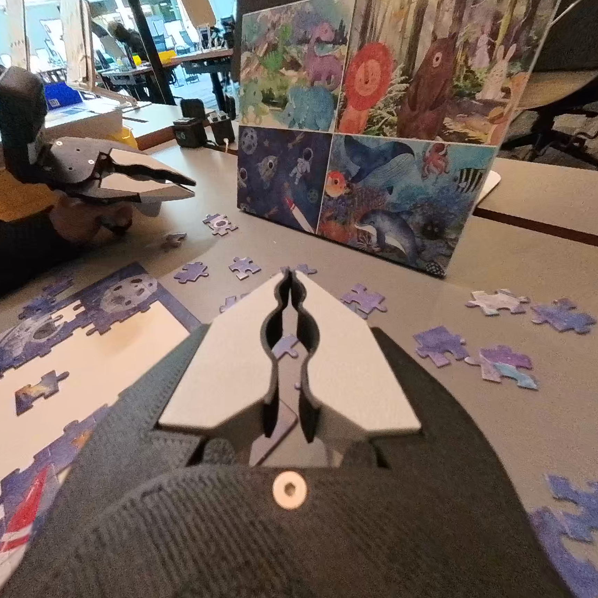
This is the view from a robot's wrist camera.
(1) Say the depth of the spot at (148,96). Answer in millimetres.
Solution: 3895
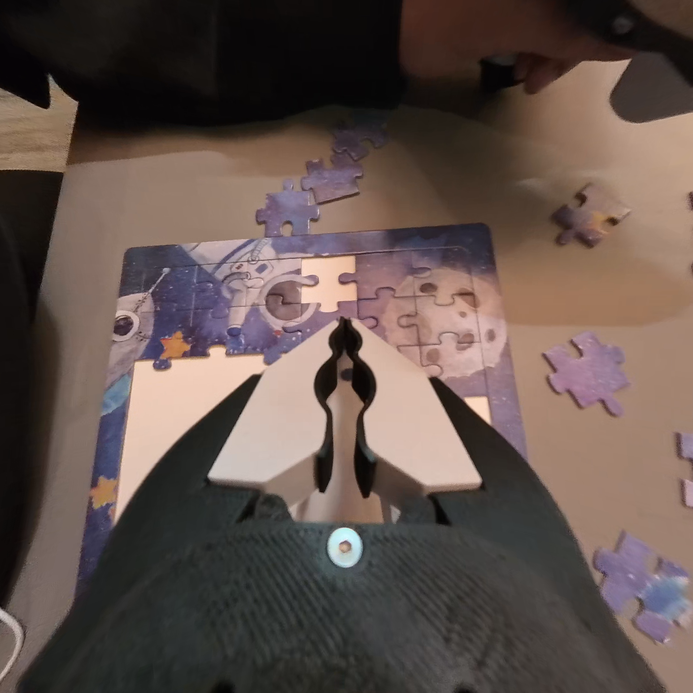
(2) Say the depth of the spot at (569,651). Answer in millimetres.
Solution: 40
